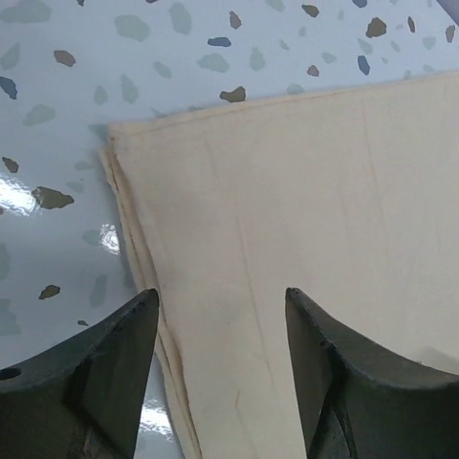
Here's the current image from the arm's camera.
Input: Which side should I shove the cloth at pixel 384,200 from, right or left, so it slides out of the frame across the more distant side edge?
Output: right
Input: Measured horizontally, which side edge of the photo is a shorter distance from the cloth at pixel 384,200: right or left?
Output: right
